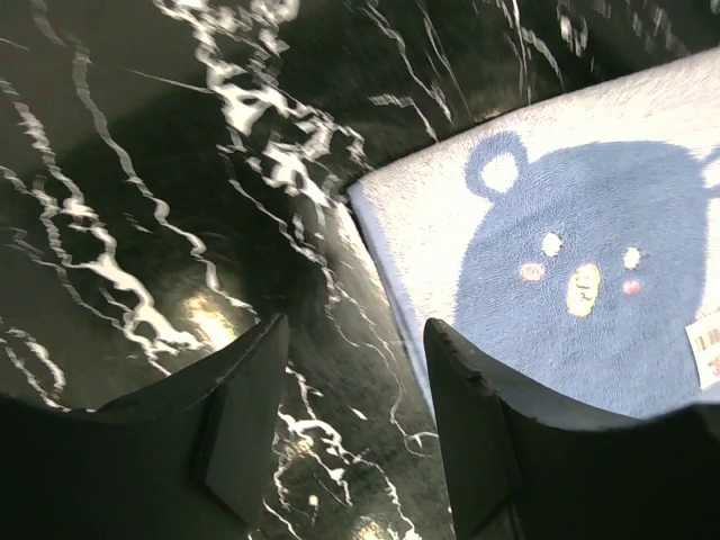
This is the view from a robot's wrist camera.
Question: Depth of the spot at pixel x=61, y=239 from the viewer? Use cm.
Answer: 20.0 centimeters

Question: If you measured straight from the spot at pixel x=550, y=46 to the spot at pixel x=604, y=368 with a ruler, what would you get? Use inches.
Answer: 7.5 inches

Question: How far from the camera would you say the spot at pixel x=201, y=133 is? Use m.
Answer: 0.204 meters

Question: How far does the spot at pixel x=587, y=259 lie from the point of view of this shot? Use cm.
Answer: 25.8 centimeters

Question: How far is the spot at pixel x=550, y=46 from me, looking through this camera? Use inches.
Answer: 9.1 inches

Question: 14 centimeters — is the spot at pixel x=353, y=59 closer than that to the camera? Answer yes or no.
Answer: No

